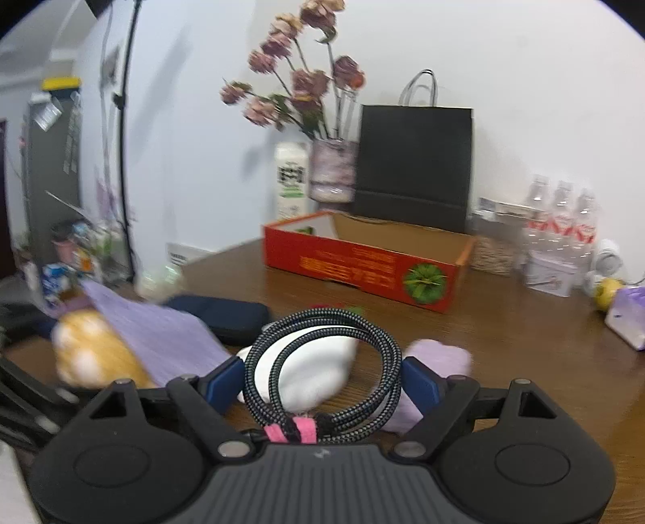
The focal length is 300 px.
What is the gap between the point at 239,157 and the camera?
91.6 centimetres

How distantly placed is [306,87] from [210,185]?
2.135 feet

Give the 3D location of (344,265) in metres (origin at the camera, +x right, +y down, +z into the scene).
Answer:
(0.029, -0.037, 0.441)

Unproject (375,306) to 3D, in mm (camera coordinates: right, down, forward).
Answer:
(70, 21, 401)

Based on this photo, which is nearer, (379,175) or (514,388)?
(514,388)

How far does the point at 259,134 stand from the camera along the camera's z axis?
2.787 feet

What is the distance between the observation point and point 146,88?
1048 millimetres

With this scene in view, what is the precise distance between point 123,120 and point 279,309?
30.82 inches

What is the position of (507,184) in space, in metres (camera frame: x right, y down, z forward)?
(0.416, -0.240, 0.558)

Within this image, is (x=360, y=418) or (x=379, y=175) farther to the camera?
(x=379, y=175)

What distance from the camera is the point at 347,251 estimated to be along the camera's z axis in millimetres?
429

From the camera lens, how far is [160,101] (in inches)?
40.46

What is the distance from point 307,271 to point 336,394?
0.274 metres

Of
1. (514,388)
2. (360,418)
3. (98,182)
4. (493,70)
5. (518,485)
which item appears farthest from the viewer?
(98,182)

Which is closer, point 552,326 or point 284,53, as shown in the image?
point 552,326

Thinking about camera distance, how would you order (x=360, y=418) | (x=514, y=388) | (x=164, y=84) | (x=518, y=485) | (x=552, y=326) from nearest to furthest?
1. (x=518, y=485)
2. (x=514, y=388)
3. (x=360, y=418)
4. (x=552, y=326)
5. (x=164, y=84)

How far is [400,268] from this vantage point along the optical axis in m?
0.394

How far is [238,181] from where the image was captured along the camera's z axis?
953 millimetres

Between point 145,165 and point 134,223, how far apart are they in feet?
1.225

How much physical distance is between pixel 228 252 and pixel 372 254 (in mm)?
341

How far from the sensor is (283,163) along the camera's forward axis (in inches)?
25.36

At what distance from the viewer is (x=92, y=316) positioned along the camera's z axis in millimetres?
170

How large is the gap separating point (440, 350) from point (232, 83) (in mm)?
772
